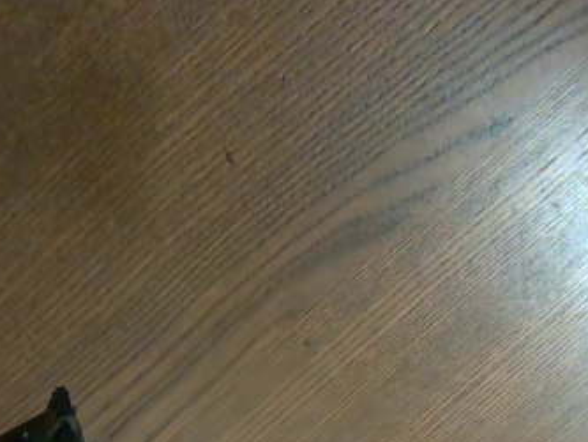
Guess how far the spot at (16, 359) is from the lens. That's 18.7 cm.
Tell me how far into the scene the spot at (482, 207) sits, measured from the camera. 19.1 cm from the camera.
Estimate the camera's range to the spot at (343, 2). 16.6 cm, roughly.
